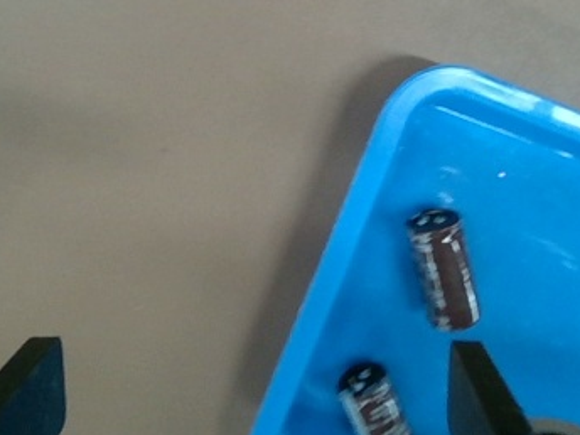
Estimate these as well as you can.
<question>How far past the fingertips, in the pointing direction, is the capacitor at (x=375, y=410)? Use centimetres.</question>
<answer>Approx. 18.3 centimetres.</answer>
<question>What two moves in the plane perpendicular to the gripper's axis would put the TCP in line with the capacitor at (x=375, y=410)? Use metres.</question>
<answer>0.053 metres to the right, 0.109 metres down.</answer>
